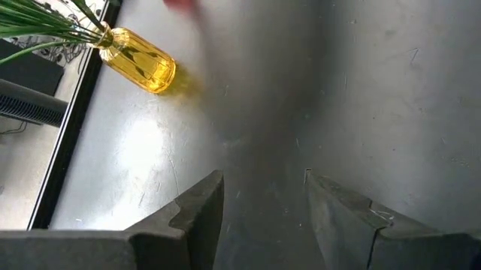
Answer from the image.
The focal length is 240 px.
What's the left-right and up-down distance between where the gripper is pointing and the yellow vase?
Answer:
left 6.2 inches, up 1.9 inches
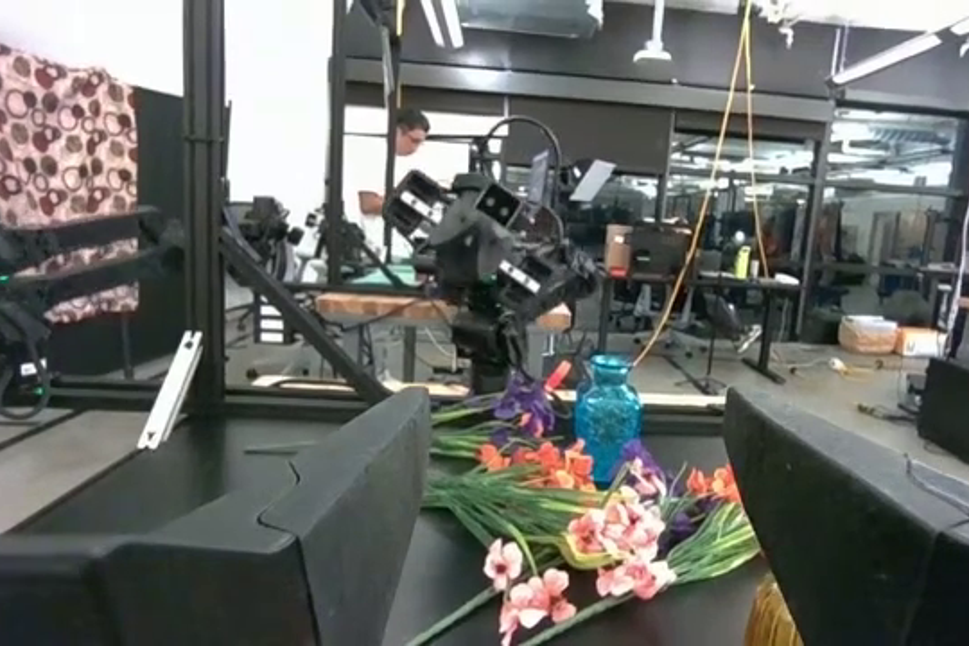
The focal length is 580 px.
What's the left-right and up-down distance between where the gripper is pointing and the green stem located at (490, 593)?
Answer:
left 1.7 inches, down 10.7 inches
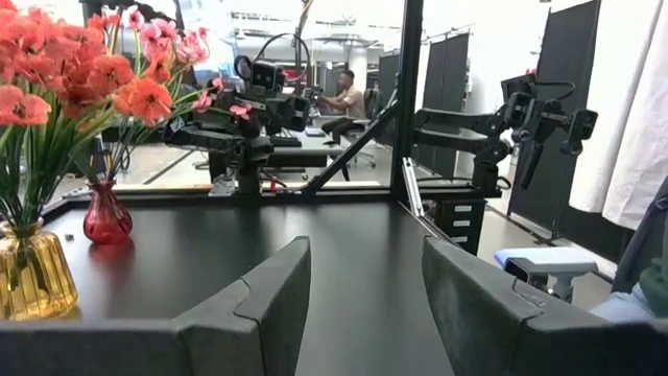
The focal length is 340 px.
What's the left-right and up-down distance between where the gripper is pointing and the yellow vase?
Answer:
left 13.3 inches, down 6.8 inches
